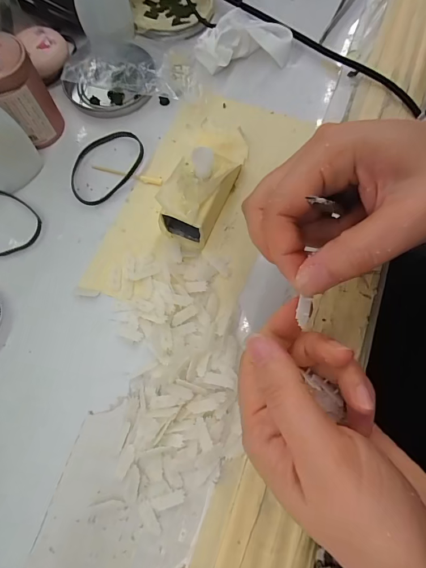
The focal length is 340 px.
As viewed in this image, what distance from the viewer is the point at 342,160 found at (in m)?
0.150

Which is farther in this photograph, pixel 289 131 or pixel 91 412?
pixel 289 131

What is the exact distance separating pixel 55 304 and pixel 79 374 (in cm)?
5.2

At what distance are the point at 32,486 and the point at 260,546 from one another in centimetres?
13.6

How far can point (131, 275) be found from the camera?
243 mm

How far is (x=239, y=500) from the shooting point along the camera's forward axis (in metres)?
0.194

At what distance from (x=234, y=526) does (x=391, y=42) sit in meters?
0.402

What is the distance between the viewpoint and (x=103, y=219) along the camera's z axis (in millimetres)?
262

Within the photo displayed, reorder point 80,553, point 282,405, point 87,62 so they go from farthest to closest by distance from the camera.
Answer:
point 87,62 → point 80,553 → point 282,405

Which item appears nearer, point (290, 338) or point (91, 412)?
point (290, 338)

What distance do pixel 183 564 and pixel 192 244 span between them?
193 millimetres

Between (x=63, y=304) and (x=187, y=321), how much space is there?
88 millimetres

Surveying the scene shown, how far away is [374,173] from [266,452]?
0.133 meters

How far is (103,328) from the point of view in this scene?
0.234m

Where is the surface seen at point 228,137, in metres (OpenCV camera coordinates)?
(0.011, -0.103, 0.242)

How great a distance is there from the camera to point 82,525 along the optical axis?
196 mm

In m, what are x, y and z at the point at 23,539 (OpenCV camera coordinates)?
(-0.107, 0.145, 0.195)

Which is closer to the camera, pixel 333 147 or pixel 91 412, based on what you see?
pixel 333 147

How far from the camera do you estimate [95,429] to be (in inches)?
8.38

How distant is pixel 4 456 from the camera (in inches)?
8.26

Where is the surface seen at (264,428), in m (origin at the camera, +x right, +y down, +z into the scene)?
(0.024, 0.067, 0.159)

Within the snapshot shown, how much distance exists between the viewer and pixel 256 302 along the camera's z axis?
0.236 meters

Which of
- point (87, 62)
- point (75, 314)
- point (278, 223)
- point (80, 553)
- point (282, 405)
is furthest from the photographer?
point (87, 62)
